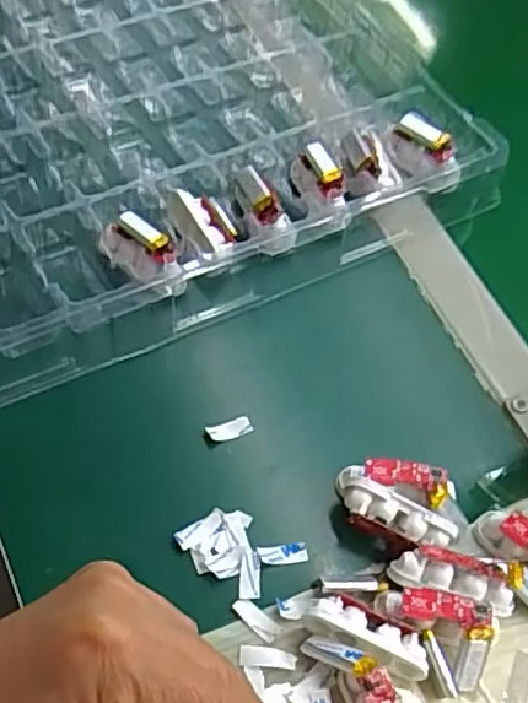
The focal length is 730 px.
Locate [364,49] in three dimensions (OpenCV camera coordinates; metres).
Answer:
(0.066, -0.202, 0.611)

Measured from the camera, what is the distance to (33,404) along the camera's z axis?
0.405 meters

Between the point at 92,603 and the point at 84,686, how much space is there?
0.025 meters

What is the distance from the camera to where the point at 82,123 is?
538 mm

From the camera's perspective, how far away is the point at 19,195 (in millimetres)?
515

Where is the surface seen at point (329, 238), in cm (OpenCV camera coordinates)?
(3.9, -6.3, 51.0)

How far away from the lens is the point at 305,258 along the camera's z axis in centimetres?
50.4

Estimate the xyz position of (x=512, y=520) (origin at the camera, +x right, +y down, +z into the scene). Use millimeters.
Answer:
(128, 91, 387)

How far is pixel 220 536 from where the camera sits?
0.372m

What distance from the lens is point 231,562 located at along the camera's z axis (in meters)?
0.364

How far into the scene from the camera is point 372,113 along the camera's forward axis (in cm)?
57.8

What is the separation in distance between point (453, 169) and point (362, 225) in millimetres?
77

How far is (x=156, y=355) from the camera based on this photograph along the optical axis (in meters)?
0.441

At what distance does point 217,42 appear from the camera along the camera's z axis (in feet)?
2.080

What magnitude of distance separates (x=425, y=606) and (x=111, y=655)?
202mm
